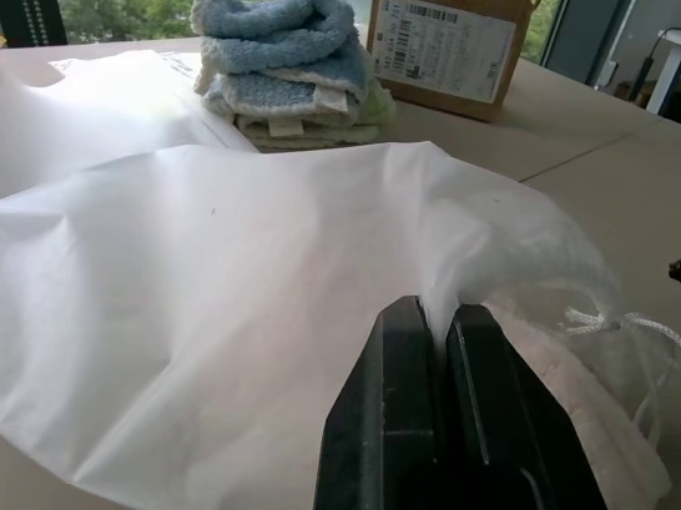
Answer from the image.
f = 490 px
Operator: Can you estimate how long the white shipping label at pixel [432, 46] is in millimeters? No need to be exact.
Robot: about 122 mm
Operator: How far back from the lens is the white shipping label at pixel [432, 46] in millimeters? No need to be exact.
Robot: about 445 mm
